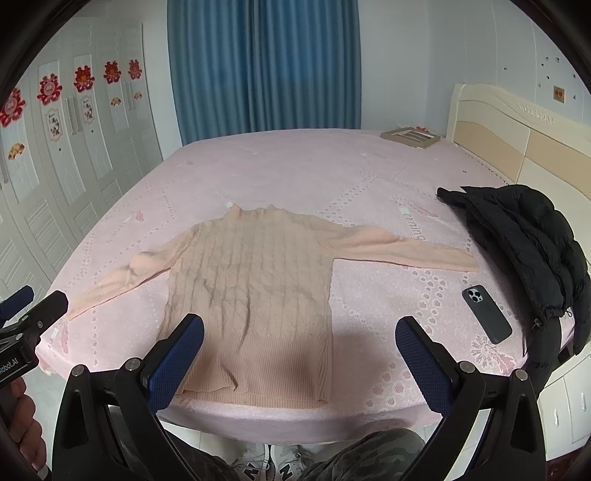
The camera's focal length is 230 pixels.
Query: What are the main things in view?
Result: Bed, sweater, black jacket, phone, curtains, wardrobe, gripper jaws
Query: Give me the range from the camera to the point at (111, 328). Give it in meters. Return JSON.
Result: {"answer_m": 0.357}
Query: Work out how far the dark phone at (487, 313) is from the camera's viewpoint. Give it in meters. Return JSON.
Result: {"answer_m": 0.342}
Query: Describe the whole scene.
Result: A peach-coloured long-sleeved sweater is spread out on a bed with a pale pink cover, with a black jacket and a phone to its right. Blue curtains hang at the back, and white wardrobe doors with red decorations stand on the left. Black gripper jaws with dark blue pads reach in from the bottom of the photo.
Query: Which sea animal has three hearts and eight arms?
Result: An octopus has three hearts and eight arms.
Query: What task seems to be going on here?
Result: Someone seems to be getting ready to fold the sweater laid out on the bed using hand-held grippers.
